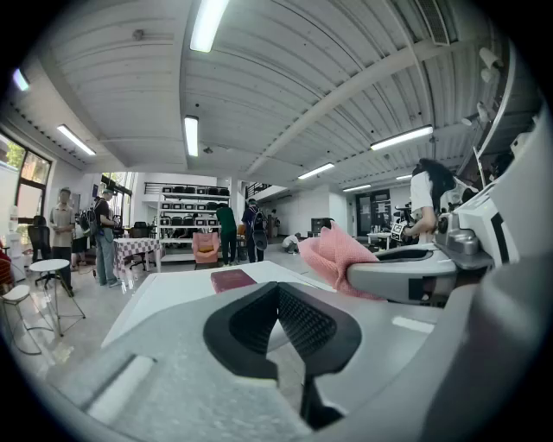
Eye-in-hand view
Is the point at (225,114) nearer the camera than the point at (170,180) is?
yes

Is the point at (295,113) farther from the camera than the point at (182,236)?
no

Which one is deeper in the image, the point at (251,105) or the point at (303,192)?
Between the point at (251,105) and the point at (303,192), the one that lies farther from the camera is the point at (303,192).

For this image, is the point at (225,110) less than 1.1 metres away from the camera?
no

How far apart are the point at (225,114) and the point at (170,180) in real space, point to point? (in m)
The point at (225,114) and the point at (170,180) are 5.78 metres apart.

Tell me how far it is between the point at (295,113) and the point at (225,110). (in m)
The direct distance between the point at (295,113) and the point at (225,110) works out to 1.21 metres.

